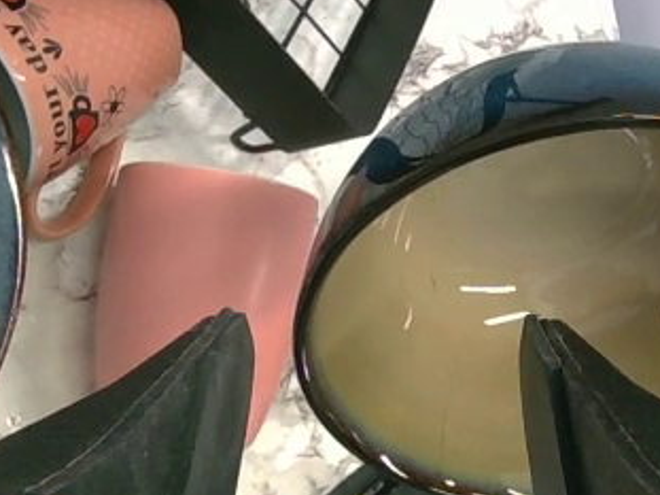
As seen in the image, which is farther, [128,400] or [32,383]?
[32,383]

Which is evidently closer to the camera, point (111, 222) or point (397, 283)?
point (397, 283)

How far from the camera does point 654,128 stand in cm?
13.3

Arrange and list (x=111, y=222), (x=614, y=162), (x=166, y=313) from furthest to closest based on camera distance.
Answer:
(x=111, y=222), (x=166, y=313), (x=614, y=162)

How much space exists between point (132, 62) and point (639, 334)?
20.5cm

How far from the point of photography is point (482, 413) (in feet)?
0.69

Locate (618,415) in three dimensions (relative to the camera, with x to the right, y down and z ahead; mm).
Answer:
(33, 19, 92)

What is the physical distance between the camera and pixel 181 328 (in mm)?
313

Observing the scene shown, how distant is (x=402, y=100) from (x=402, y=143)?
1.214 feet

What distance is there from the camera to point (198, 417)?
4.60 inches

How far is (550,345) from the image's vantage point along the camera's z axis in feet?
0.41

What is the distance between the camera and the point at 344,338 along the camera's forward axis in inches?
7.53

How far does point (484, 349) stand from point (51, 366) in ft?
0.66

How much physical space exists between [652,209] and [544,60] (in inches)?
1.96

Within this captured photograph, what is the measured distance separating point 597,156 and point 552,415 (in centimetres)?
7.6

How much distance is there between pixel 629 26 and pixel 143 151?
57.0cm

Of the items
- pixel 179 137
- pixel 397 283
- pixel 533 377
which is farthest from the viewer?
pixel 179 137

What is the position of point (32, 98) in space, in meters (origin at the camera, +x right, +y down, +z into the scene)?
(-0.092, -0.047, 0.271)

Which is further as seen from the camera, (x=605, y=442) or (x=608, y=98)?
(x=608, y=98)

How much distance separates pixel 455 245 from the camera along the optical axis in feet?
0.64

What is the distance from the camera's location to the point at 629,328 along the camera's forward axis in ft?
0.65

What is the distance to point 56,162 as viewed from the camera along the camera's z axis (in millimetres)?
291

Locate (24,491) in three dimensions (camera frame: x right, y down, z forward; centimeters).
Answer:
(-2.6, 2.1, 7.6)
